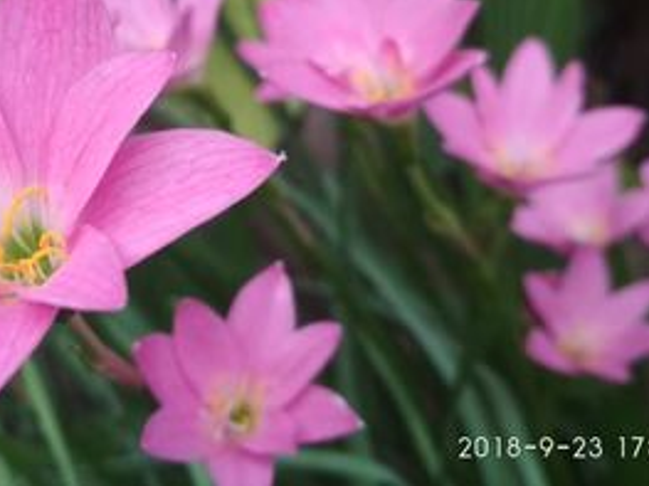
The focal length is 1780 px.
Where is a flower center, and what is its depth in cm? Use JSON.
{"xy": [3, 243], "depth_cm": 23.7}
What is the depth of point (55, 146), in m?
0.23
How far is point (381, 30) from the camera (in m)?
0.27
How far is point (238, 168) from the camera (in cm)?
21.2
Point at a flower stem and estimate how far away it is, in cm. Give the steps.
Position in the image: (104, 356)
Edge pixels: (70, 319), (136, 386)
Apparent size = √((136 - 70)² + (386 - 319)²) = 94 px
Actual size ≈ 1.3 cm
Depth = focal length · actual size / apparent size = 1780 · 1.3 / 94 = 24.6 cm
